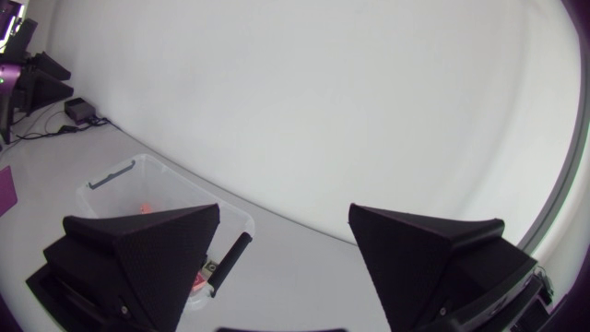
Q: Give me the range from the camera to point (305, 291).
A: 408 millimeters
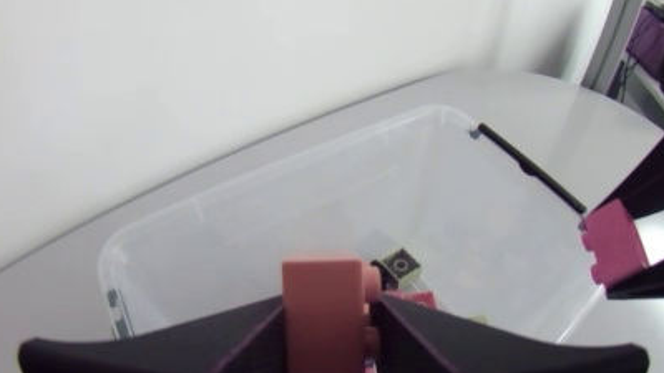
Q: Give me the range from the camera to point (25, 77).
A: 277 millimeters
